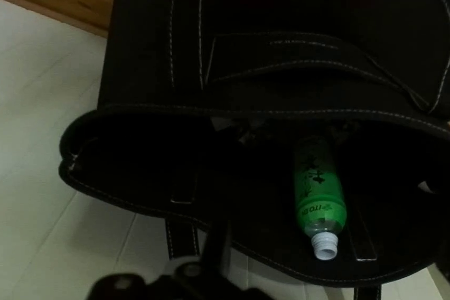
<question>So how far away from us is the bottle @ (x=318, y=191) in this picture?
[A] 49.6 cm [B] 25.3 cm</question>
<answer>A</answer>
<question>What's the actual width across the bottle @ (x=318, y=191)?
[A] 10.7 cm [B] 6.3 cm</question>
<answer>B</answer>
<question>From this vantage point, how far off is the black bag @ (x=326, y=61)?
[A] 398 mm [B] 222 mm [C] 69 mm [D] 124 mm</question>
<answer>A</answer>
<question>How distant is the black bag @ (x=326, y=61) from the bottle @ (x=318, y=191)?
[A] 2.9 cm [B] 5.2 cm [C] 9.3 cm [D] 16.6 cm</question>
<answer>D</answer>
